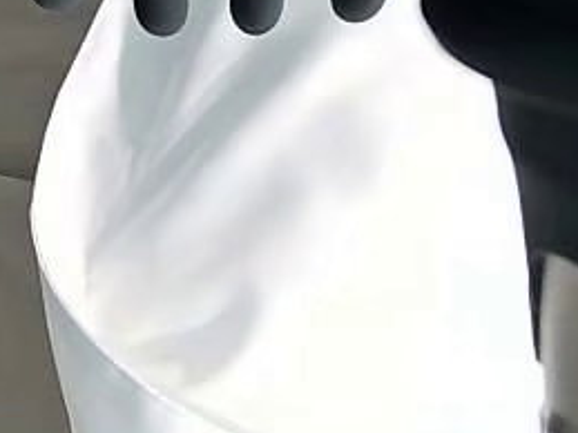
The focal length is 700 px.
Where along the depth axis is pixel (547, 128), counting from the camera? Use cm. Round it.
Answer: about 7 centimetres
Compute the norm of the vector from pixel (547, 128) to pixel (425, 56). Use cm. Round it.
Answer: about 18 centimetres
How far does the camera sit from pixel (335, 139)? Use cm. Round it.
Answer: about 23 centimetres
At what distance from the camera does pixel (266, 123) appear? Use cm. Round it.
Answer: about 23 centimetres
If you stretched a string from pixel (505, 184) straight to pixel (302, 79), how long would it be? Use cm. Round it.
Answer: about 8 centimetres
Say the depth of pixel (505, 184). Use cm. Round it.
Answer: about 25 centimetres
